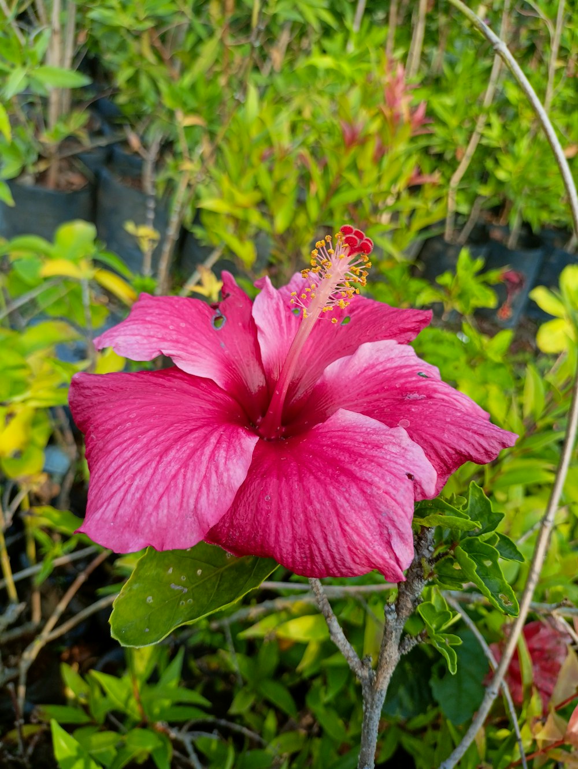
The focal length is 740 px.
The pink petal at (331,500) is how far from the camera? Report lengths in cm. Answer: Looks like 19.4 centimetres.
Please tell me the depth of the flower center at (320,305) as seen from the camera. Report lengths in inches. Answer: The flower center at (320,305) sits about 9.6 inches away.
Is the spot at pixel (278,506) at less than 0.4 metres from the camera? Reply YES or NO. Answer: YES.
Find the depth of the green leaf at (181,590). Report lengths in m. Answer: Roughly 0.212 metres.
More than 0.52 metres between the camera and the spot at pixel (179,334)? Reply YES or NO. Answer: NO.
